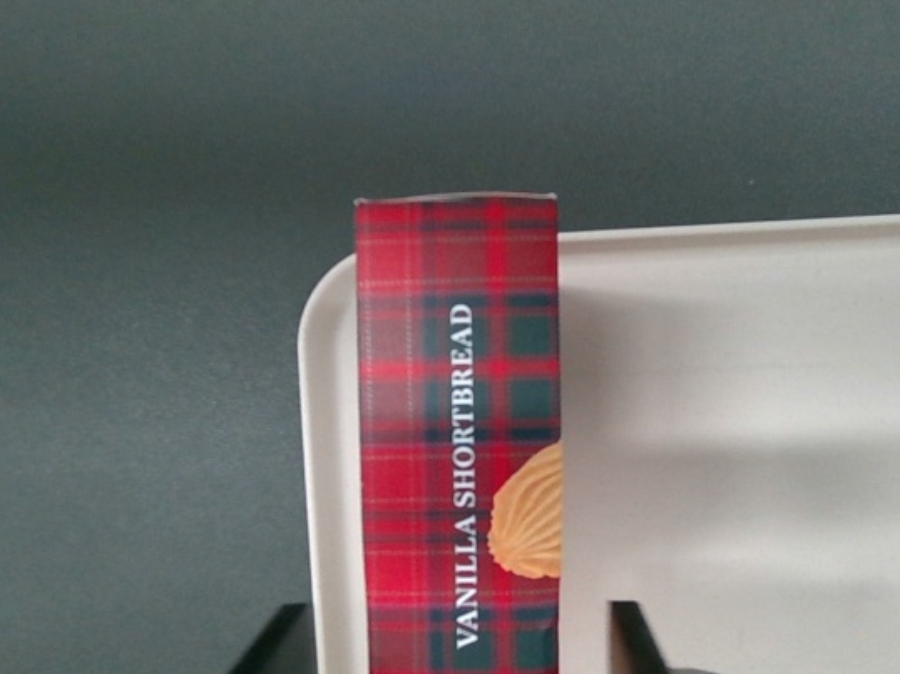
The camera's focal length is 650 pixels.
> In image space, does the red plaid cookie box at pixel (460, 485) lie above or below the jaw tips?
Above
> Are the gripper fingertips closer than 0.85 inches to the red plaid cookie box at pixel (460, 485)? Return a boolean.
False
